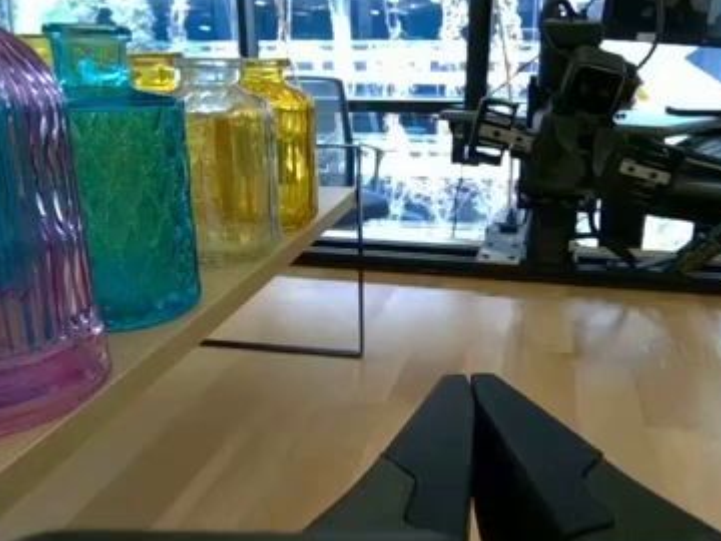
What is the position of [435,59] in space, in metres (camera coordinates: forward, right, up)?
(1.799, 0.210, 0.584)

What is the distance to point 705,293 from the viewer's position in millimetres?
687

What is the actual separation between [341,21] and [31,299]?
5.752 feet

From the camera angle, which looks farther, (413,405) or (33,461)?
(413,405)

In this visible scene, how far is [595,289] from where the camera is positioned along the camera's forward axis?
70.6 centimetres

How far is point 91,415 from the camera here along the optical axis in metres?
0.232

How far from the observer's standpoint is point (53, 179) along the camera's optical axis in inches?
8.99

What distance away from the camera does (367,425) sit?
0.449 meters

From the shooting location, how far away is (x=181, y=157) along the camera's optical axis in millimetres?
289

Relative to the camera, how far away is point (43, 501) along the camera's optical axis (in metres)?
0.382

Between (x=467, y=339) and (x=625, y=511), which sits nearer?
(x=625, y=511)

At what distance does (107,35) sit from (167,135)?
0.058 metres

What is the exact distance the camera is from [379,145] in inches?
74.73

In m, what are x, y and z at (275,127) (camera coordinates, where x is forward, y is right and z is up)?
(0.379, -0.048, 0.082)

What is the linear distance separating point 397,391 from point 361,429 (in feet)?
0.193

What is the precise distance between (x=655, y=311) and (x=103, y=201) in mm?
550

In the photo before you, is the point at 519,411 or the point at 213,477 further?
the point at 213,477

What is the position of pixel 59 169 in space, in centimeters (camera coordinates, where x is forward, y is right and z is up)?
(23.0, -10.3, 3.5)

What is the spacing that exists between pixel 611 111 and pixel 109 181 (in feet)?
1.446

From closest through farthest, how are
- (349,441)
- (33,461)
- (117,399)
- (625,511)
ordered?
(625,511) < (33,461) < (117,399) < (349,441)

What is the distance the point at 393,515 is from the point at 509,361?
499 mm

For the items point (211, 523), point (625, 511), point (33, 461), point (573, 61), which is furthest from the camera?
point (573, 61)

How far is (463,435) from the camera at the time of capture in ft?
0.258
